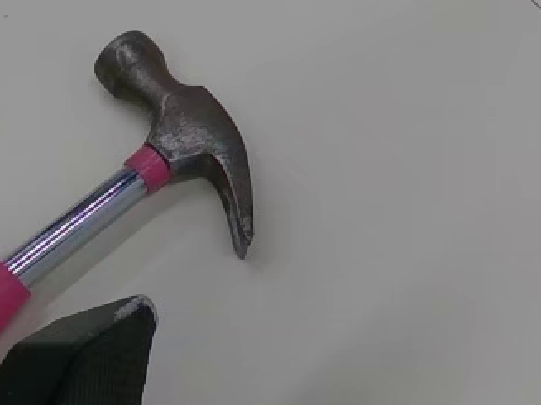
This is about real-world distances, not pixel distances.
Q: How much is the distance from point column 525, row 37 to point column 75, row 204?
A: About 18.0 cm, straight-line.
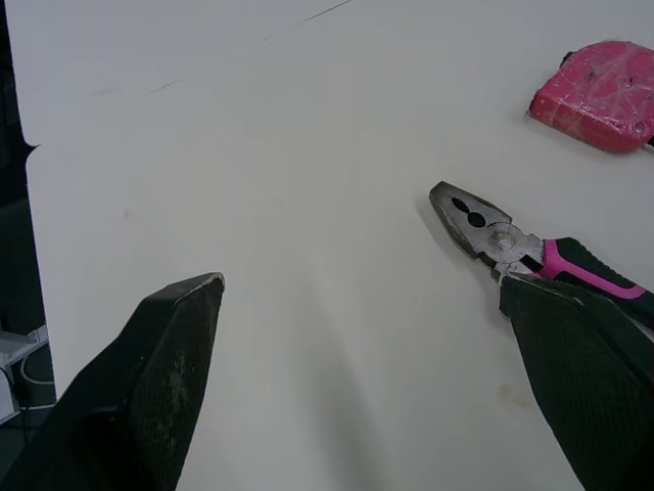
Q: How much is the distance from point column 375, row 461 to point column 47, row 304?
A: About 21.0 cm, straight-line.
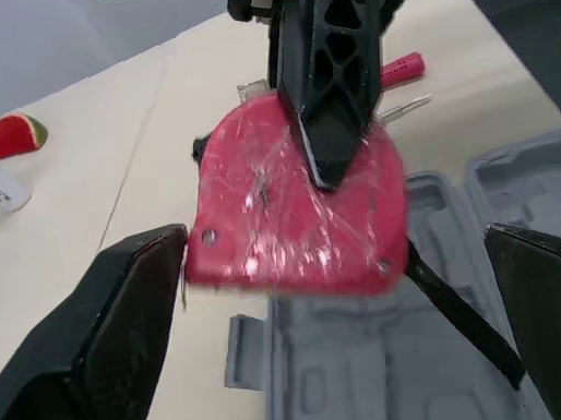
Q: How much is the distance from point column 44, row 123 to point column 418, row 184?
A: About 63.8 cm, straight-line.
